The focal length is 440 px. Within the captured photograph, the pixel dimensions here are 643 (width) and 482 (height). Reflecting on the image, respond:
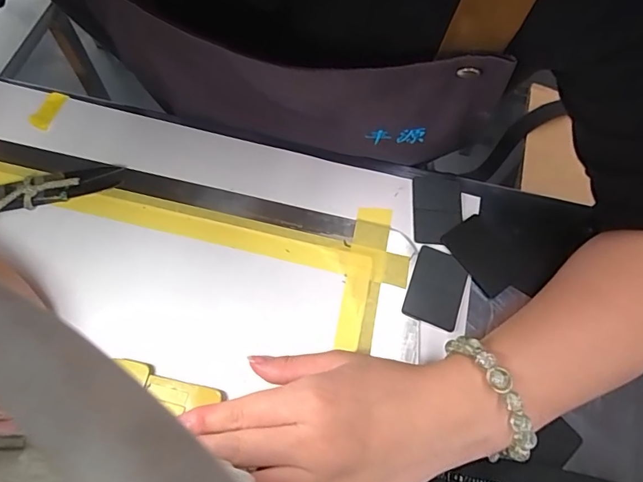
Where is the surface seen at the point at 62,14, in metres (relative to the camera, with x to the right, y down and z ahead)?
(-0.493, -0.430, 0.798)

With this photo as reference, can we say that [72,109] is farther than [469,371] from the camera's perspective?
Yes

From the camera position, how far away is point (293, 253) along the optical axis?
30.4cm

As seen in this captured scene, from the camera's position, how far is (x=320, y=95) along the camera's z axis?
10.12 inches

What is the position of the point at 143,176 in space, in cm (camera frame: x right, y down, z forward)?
(-13.0, -4.7, 31.0)

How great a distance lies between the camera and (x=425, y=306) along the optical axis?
0.972 feet

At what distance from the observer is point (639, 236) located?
268 millimetres

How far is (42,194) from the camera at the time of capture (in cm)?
29.2

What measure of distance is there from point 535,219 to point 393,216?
0.334 feet

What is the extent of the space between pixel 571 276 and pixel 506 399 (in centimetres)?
9.9

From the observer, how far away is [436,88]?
0.811 ft

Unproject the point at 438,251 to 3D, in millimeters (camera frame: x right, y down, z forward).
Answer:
(81, 7, 312)

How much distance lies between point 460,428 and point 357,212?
6.18 inches

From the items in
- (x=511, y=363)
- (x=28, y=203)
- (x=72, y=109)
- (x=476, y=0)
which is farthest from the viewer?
(x=72, y=109)

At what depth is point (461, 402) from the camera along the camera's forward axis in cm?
22.9

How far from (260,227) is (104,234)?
10.9 cm

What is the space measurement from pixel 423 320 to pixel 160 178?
0.209m

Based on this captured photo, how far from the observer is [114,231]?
0.973 feet

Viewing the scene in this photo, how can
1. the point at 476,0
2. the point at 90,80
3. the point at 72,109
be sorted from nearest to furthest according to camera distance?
1. the point at 476,0
2. the point at 72,109
3. the point at 90,80

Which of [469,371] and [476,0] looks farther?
[469,371]

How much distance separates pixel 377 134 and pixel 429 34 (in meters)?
0.075

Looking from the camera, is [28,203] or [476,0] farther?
[28,203]

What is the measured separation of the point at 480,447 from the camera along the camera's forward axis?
225 mm
